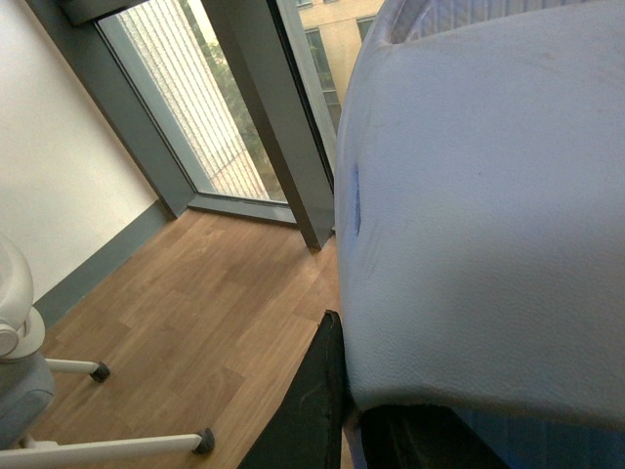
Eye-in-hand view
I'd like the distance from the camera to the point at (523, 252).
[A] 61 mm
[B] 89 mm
A

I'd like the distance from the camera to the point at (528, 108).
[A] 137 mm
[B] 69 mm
B

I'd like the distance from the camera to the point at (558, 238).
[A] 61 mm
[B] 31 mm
A

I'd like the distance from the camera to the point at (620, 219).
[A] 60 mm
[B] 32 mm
A

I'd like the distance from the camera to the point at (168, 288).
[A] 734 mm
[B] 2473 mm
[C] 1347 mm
C

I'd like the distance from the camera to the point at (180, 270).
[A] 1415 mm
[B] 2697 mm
A

